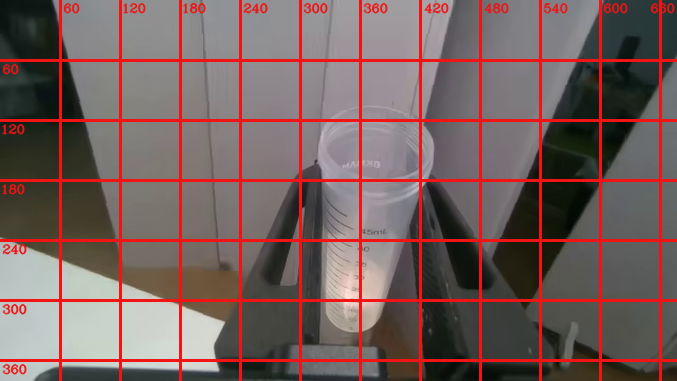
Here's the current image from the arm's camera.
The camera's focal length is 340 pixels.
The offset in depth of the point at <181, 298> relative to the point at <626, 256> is 0.9ft.
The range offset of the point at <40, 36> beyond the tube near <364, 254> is 7.8ft.
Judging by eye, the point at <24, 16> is 7.8ft from the camera.
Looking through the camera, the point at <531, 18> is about 2.3ft away.
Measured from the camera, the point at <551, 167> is 7.2ft away.
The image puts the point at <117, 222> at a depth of 4.4ft.
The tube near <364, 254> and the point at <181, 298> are 4.8ft apart.
